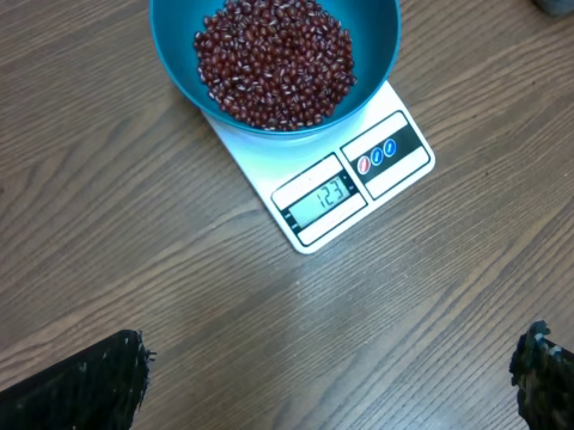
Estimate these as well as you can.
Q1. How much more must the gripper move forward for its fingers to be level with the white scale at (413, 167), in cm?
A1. 26.3 centimeters

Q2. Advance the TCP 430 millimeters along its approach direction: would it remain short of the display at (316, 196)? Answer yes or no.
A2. No

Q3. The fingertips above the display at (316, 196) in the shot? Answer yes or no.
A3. No

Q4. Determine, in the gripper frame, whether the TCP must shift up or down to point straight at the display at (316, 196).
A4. Down

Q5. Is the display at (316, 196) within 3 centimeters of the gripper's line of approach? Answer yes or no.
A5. No

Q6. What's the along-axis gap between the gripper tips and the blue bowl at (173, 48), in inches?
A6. 8.8 inches

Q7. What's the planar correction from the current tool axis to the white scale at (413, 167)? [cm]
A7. 6.9 centimeters to the right, 4.3 centimeters down

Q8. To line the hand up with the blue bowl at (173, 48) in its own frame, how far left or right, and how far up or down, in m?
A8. 0.113 meters to the left, 0.059 meters up

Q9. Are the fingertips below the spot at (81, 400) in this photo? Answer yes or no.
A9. No

